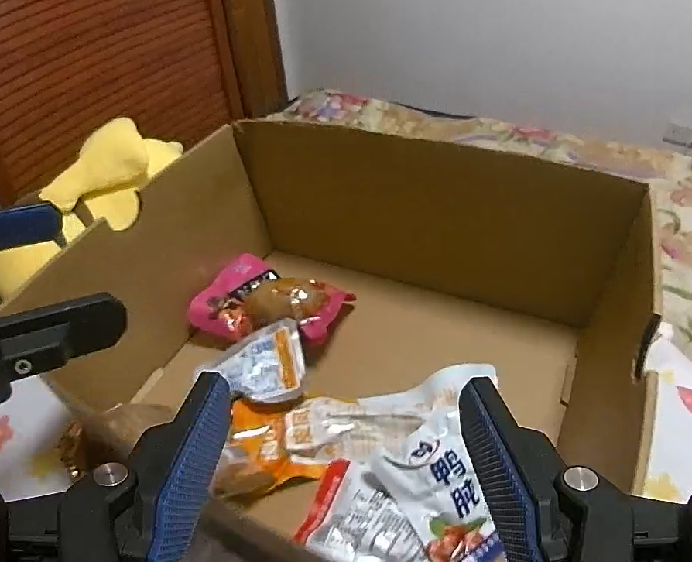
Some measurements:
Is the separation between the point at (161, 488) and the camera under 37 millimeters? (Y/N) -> N
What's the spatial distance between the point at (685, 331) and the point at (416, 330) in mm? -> About 583 millimeters
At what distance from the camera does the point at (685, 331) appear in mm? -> About 631 millimeters
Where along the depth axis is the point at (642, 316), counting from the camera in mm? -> About 179 millimeters
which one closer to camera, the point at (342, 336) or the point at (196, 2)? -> The point at (342, 336)
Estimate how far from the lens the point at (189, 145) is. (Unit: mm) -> About 1140 millimeters
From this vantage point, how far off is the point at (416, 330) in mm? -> About 341 millimeters
